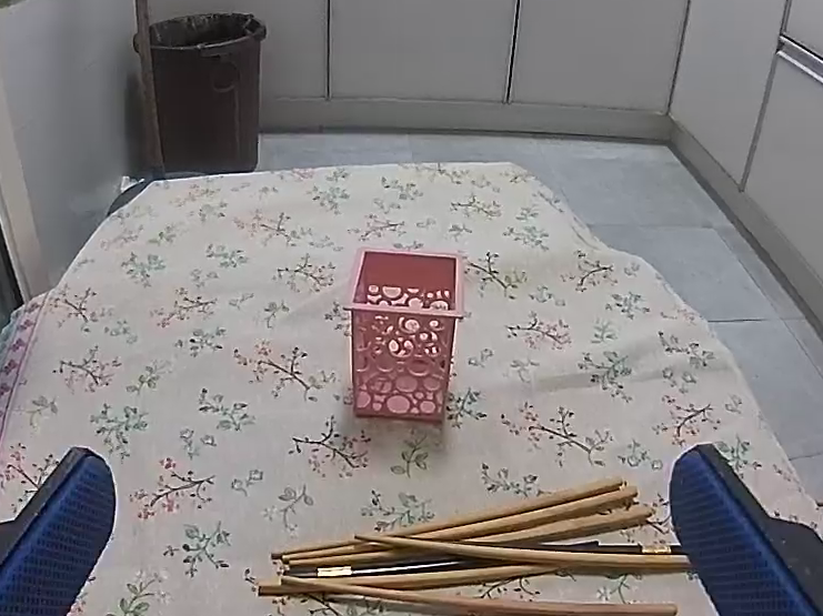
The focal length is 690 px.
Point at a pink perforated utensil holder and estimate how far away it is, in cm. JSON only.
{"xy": [405, 337], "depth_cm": 47.2}
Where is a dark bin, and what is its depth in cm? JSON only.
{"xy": [207, 88], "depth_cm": 123.9}
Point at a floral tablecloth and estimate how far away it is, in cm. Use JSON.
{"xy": [198, 340], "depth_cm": 58.0}
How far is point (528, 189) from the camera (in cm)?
81.7
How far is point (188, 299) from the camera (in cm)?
62.7
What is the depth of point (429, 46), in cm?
149.3
